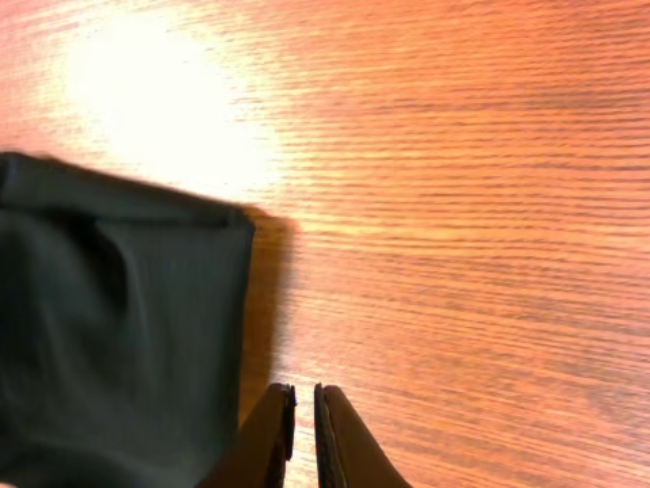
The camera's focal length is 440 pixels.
Based on this photo, what's the distance between pixel (343, 56) and pixel (98, 433)? (Unit: mm) Leave out the unit.

220

What depth would a depth sensor at the camera report for pixel (482, 68)? (Unit: mm) Leave out the unit.

150

Which is farther out, pixel (98, 433) or pixel (402, 313)?

pixel (98, 433)

How far back from the lens is pixel (316, 305)? (Unit: mm) Leave out the unit.

185

Distance of pixel (523, 300) from the lens? (Unit: mm) Leave out the unit.

159

